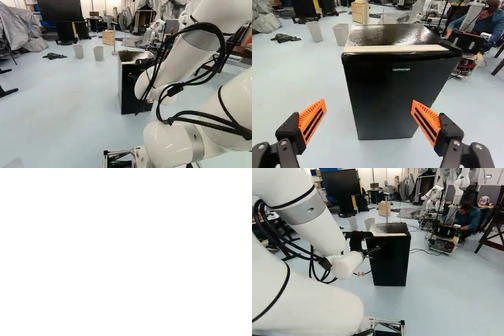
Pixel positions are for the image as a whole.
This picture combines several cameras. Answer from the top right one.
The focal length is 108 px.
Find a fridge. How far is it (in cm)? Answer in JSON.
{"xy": [390, 34], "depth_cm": 57.3}
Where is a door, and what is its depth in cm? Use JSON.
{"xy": [395, 96], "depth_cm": 55.9}
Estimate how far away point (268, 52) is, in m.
2.250
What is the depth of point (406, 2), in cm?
513.0
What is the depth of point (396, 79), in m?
0.480
